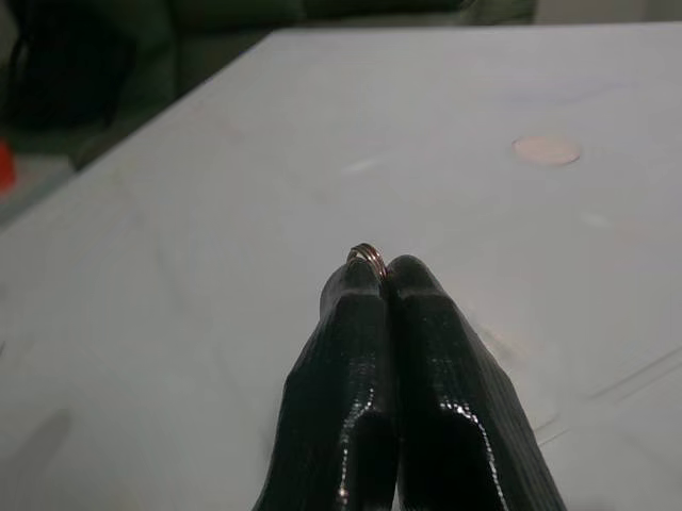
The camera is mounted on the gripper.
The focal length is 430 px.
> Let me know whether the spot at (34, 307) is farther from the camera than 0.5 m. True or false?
False.
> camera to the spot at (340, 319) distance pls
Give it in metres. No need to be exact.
0.07
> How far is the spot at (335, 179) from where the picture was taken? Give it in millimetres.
341
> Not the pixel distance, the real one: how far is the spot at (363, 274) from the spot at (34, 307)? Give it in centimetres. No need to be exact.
27
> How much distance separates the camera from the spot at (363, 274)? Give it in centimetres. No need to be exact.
9
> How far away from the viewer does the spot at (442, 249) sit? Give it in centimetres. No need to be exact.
26
